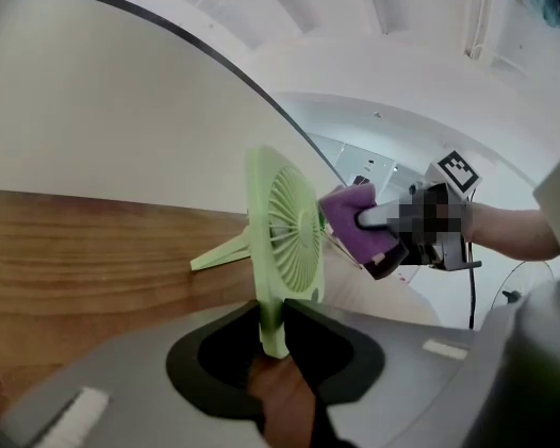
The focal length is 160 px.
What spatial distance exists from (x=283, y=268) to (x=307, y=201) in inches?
3.01

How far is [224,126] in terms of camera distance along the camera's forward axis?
246mm

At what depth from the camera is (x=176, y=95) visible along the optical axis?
0.165 meters

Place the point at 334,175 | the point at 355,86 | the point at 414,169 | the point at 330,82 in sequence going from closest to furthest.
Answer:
the point at 334,175
the point at 355,86
the point at 330,82
the point at 414,169

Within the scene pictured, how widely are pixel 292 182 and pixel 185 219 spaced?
18.4 centimetres

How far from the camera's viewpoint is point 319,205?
217 mm

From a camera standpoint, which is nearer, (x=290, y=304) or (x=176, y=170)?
(x=290, y=304)

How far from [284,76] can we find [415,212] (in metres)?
3.410

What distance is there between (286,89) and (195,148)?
3.039m

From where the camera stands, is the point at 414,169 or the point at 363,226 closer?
the point at 363,226

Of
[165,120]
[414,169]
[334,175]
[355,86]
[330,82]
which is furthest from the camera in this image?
[414,169]

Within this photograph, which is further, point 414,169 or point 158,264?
point 414,169

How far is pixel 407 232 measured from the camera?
0.177 m

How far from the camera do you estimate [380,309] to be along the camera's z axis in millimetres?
263

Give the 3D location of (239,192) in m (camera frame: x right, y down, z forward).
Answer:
(-0.091, -0.072, 0.349)

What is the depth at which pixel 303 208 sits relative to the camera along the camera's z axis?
0.502ft

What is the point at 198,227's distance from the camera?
0.231 metres

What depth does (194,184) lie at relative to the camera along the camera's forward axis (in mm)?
260

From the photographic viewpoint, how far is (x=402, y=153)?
114.34 inches

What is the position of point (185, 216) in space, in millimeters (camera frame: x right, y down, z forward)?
(-153, -12, 239)

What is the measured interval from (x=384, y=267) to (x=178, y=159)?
1.122ft

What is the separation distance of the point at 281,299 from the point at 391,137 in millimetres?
3903

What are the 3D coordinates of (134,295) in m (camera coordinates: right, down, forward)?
(-0.110, 0.055, 0.090)
